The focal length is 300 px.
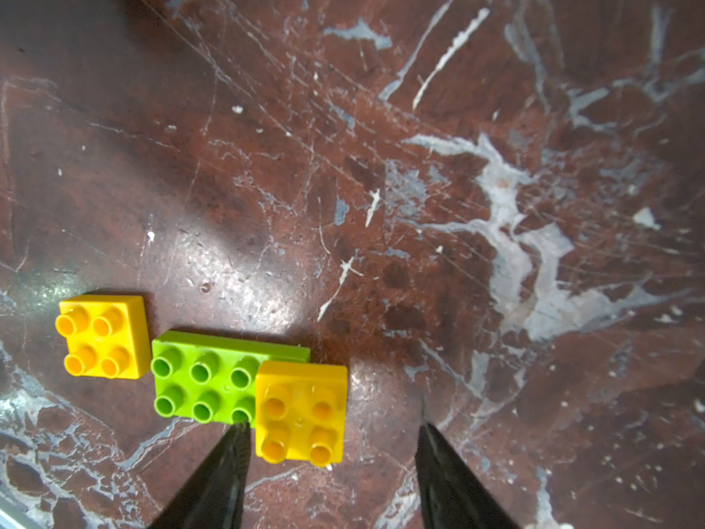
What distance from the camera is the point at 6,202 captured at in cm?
11.6

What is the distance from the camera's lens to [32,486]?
148 mm

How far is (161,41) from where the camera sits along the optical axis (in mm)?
100

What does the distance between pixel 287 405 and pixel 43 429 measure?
147 millimetres

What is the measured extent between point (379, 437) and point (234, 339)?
72 mm

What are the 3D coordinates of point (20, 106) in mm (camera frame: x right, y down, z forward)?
(-132, -59, 108)

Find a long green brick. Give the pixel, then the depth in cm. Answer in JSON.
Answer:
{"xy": [209, 381], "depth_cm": 11.1}

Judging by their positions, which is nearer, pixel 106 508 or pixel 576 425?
pixel 576 425

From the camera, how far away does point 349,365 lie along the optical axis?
4.75 inches

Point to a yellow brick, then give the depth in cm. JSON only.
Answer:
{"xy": [300, 413], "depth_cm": 10.1}

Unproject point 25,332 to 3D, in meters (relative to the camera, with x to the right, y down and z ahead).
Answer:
(-0.155, 0.030, 0.129)

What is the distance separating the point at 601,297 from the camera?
10.9 cm

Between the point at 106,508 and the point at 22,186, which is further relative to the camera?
the point at 106,508

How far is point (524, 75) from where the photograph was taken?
3.80 inches

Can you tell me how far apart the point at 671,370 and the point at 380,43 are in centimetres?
14.4

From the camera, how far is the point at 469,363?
11.7 centimetres

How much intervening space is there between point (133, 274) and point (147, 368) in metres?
0.04

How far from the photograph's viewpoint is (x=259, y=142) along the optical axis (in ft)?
0.34

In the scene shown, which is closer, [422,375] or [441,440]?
[441,440]
